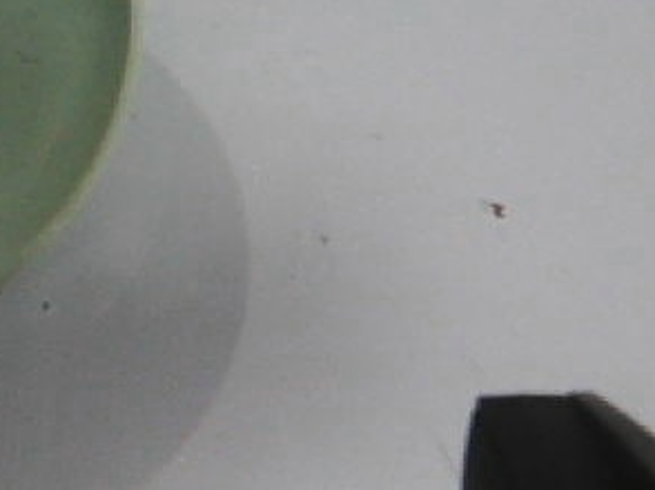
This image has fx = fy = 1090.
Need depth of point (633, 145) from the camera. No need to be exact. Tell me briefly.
Point (633, 145) sits 287 millimetres from the camera.

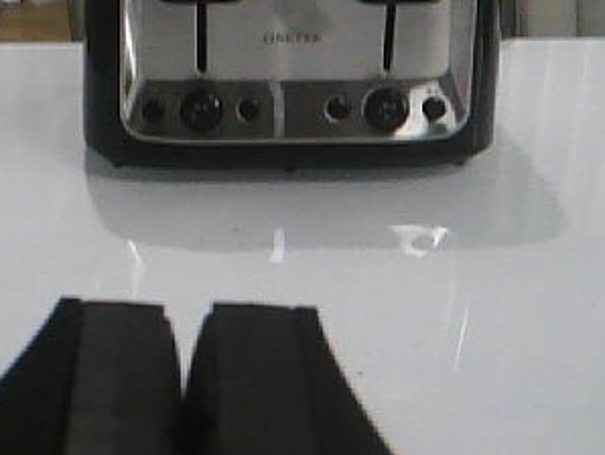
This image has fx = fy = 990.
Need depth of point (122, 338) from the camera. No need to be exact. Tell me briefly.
Point (122, 338) sits 108 millimetres from the camera.

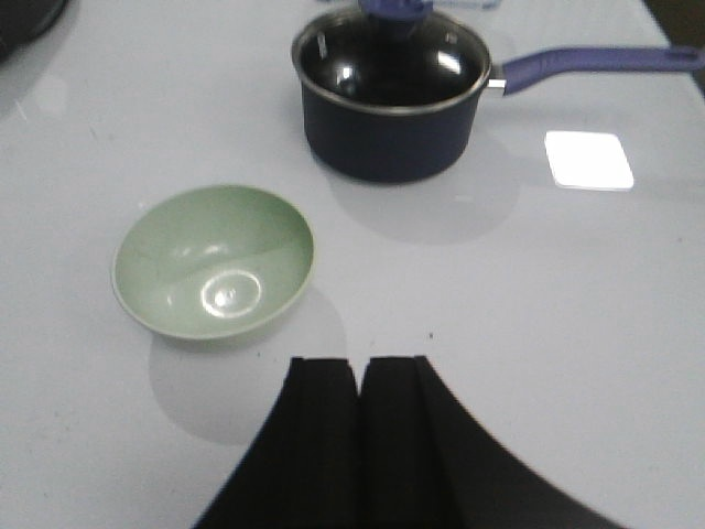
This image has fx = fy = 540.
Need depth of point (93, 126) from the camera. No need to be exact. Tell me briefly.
Point (93, 126) sits 533 millimetres from the camera.

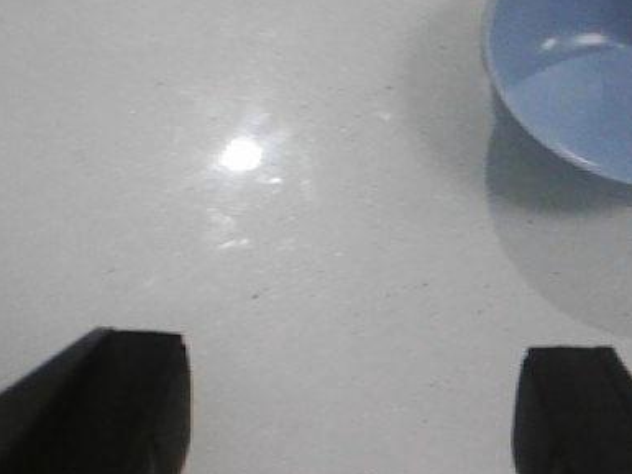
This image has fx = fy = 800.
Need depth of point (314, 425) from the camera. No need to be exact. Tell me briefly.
Point (314, 425) sits 319 millimetres from the camera.

